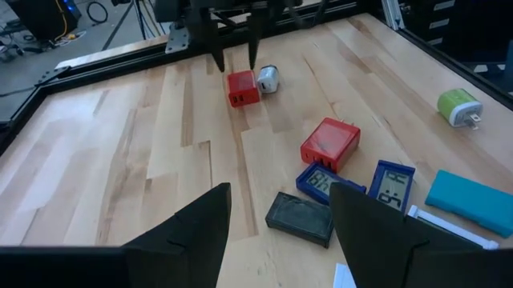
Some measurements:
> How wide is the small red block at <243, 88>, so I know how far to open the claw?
Just about 4.4 cm.
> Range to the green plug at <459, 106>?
Depth: 28.5 cm.
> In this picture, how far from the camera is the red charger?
Depth: 28.3 cm.
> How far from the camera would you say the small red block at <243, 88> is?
Its depth is about 39.2 cm.
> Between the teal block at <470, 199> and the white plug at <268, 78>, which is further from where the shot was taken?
My answer is the white plug.
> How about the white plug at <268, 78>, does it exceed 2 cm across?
Yes
